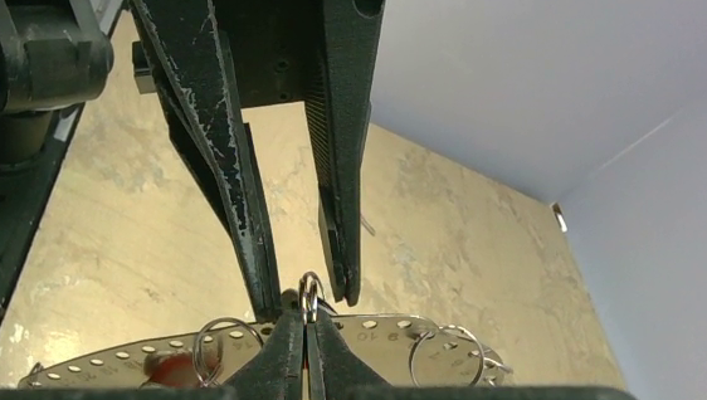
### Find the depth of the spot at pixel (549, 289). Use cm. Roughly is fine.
75 cm

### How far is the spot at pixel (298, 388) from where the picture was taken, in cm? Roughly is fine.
9 cm

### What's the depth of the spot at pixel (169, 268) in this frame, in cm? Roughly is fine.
43 cm

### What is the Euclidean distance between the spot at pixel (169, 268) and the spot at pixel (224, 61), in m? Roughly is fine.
0.34 m

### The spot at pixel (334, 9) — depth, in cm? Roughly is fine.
13 cm

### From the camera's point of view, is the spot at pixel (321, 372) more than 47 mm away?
yes

